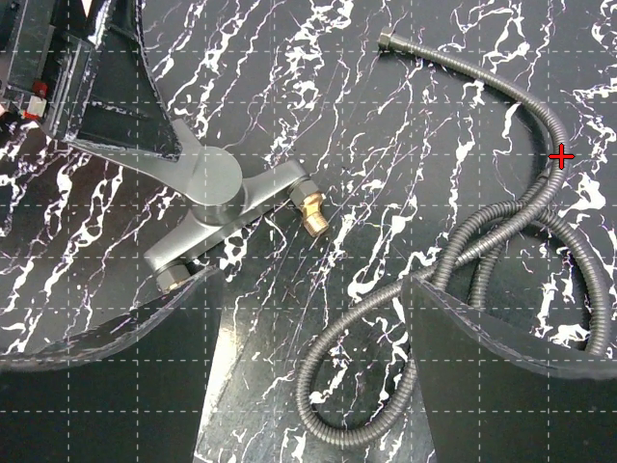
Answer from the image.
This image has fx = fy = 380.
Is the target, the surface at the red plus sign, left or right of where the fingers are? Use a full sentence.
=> To line up with the surface at the red plus sign, the gripper must shift right.
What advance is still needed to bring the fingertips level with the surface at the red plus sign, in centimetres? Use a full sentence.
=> The forward distance from the fingertips along the approach axis to the surface at the red plus sign is 19.6cm.
